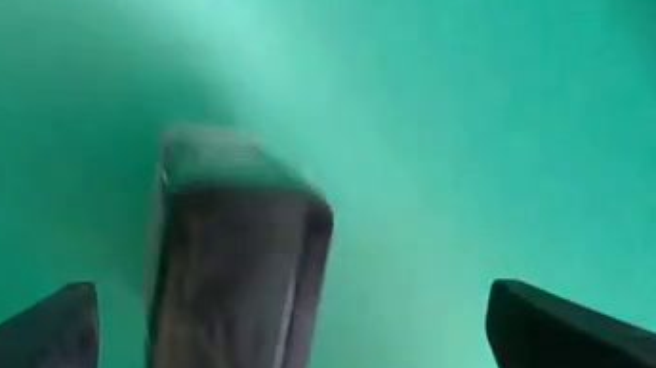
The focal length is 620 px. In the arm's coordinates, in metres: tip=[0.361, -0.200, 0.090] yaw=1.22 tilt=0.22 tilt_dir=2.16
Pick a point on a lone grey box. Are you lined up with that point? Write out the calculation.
Lone grey box: pixel (231, 321)
Spot straight below the gripper: (295, 298)
Gap right in the image ≈ -0.013 m
Gap up in the image ≈ -0.004 m
Image right, in the arm's axes = (cos(yaw), sin(yaw)) = (cos(1.22), sin(1.22)) = (0.344, 0.939)
Image up, in the arm's axes = (-sin(yaw), cos(yaw)) = (-0.939, 0.344)
Move = gap right × image right + gap up × image up = -0.013 × (0.344, 0.939) + (-0.004) × (-0.939, 0.344) = (-0.001, -0.014) m
Target = tip + move = (0.361, -0.200) + (-0.001, -0.014) = (0.360, -0.214) m
Length of the move = √((-0.001)² + (-0.014)²) = 0.014 m
Lined up (within 0.02 m)? 0.014 < 0.02, so yes
